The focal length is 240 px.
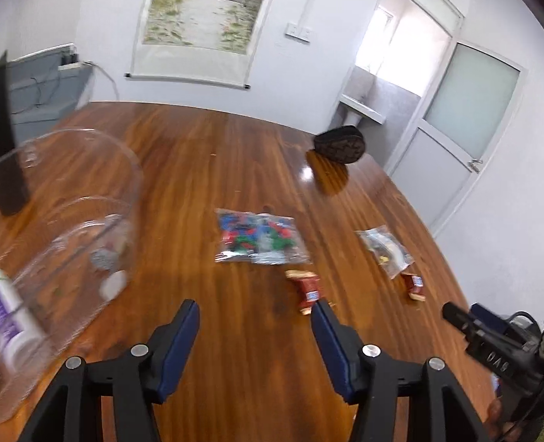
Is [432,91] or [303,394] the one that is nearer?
[303,394]

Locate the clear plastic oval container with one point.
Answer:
[66,249]

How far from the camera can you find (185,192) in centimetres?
32.6

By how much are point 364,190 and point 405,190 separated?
1582 millimetres

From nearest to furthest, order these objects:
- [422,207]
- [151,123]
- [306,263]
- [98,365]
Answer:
[98,365] → [306,263] → [151,123] → [422,207]

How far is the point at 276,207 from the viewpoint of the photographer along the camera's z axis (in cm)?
36.8

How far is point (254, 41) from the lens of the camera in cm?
113.3

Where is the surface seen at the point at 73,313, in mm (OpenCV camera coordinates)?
(-158, 70, 129)

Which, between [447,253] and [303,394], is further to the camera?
[447,253]

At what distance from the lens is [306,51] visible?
122.4 cm

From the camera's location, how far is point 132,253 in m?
0.203

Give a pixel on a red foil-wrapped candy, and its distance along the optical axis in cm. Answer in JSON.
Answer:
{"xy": [307, 288], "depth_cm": 24.9}

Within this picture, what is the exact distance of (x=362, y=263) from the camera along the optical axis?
34.1 centimetres

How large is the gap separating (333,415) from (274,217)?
265mm

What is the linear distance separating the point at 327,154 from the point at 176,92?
1.175 meters

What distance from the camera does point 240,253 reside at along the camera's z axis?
0.270 meters

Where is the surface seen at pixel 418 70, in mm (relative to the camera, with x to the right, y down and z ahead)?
(1418, -1460, 1615)

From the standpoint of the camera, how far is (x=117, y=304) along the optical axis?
180mm

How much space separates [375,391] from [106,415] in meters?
0.198
